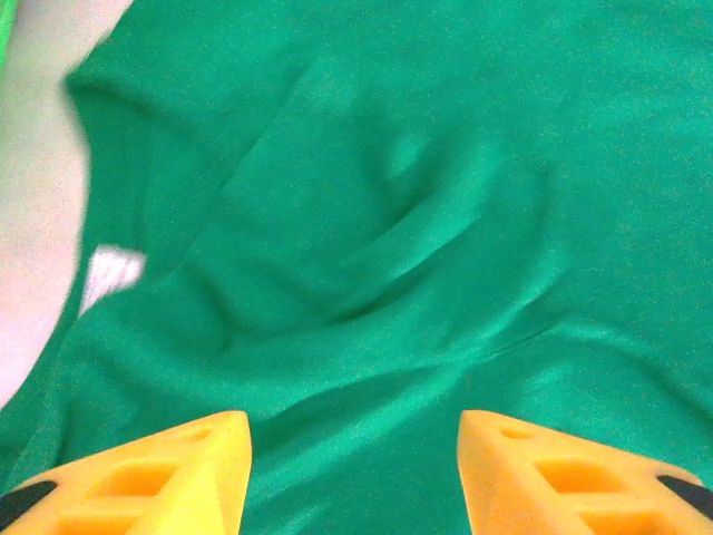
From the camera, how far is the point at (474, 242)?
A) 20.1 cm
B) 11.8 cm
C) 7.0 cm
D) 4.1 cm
A)
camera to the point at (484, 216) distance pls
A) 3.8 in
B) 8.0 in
B)
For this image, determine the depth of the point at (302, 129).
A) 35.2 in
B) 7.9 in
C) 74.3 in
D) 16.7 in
B)
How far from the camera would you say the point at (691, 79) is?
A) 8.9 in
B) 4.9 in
A)
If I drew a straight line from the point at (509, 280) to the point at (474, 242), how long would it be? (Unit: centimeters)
2.4 cm
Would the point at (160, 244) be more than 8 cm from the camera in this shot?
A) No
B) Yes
B)
